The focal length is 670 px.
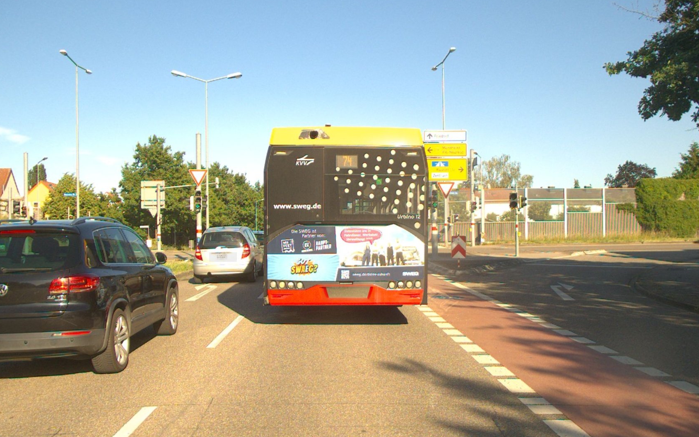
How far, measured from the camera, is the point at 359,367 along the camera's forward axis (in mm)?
7538

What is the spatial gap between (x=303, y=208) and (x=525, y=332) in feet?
12.5

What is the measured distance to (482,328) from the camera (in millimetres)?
10515

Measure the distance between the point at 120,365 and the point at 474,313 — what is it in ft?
22.9

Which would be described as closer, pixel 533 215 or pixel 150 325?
pixel 150 325

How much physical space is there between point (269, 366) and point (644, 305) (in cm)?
952

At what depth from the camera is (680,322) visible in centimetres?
1134

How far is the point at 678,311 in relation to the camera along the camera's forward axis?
12917mm

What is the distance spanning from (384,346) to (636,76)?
30.9 ft

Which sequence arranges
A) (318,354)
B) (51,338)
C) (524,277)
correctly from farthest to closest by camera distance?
(524,277) > (318,354) > (51,338)

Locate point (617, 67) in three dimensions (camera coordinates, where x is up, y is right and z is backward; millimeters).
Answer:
(3119, 5816, -14510)

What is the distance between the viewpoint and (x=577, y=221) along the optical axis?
215 feet

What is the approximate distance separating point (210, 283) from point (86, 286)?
41.4 feet

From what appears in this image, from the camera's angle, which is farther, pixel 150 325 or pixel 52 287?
pixel 150 325

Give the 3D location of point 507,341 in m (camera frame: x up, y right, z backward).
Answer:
(-1.62, 2.18, -9.22)

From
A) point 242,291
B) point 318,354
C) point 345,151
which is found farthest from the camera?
point 242,291

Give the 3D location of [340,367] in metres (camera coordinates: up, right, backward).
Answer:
(-1.60, -0.10, -7.52)

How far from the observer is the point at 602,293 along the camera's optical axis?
54.2 feet

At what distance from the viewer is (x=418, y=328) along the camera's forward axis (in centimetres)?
1046

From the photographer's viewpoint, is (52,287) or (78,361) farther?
(78,361)

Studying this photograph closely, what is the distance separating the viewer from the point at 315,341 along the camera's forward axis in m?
9.37

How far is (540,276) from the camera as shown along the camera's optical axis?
70.4 feet

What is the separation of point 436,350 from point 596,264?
20.0 m
